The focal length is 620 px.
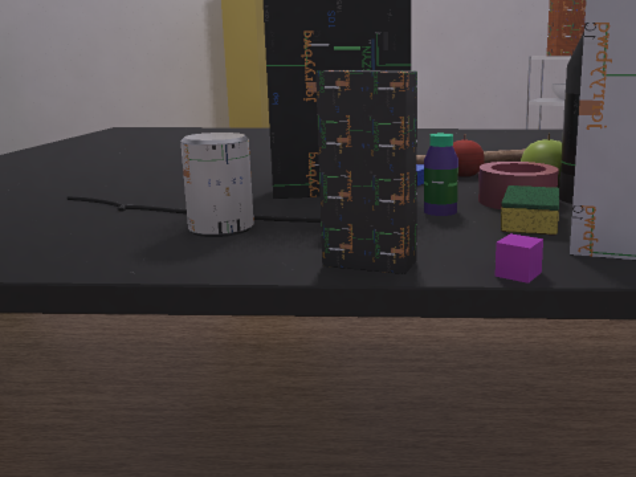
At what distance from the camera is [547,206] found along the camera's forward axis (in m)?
0.674

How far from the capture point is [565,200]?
2.714 feet

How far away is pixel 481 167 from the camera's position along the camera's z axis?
836mm

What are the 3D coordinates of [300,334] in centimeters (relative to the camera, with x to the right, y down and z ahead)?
(-5.8, 33.6, 224.5)

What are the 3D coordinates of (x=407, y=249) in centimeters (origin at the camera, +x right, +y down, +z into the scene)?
(8.4, 1.1, 58.2)

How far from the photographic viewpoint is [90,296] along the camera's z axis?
0.605 meters

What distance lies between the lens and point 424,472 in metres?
1.484

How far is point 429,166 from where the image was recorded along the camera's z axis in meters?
0.771

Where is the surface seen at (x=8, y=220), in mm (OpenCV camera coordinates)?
(-377, -24, 836)

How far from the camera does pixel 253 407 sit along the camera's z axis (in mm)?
1815

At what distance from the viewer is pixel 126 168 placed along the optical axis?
1168mm

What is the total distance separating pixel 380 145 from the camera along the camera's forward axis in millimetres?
558

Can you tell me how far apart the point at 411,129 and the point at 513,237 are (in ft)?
0.461
